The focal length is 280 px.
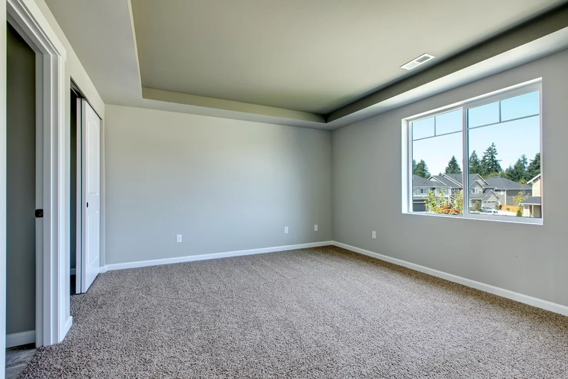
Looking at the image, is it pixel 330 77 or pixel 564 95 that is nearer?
pixel 564 95

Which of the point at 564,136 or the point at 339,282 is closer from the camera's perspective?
the point at 564,136

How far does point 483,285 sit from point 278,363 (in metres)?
2.55

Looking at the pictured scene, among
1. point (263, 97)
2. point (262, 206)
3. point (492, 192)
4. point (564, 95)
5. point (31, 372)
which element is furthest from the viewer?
point (262, 206)

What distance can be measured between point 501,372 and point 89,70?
4085 millimetres

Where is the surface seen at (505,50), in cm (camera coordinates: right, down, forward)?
(194, -122, 248)

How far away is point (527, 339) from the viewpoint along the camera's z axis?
206 cm

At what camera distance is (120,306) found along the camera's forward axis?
2.63 meters

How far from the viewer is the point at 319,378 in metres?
1.63

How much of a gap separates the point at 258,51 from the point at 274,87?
967 mm

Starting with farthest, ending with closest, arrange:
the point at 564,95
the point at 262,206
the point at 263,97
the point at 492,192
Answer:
1. the point at 262,206
2. the point at 263,97
3. the point at 492,192
4. the point at 564,95

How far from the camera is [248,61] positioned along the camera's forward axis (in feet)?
9.91

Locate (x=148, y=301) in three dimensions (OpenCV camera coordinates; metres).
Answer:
(-1.33, 1.10, 2.76)

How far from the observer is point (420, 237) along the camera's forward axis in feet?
12.5

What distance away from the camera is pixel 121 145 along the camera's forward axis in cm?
393

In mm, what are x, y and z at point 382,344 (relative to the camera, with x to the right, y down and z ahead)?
(694, 1095, 1984)

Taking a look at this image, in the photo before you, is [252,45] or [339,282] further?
[339,282]

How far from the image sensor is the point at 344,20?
229 cm

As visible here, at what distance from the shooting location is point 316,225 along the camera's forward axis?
17.7 ft

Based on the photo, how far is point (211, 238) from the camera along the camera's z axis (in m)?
4.49

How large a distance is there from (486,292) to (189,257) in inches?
151

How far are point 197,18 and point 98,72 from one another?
1306mm

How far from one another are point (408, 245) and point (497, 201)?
1.26 meters
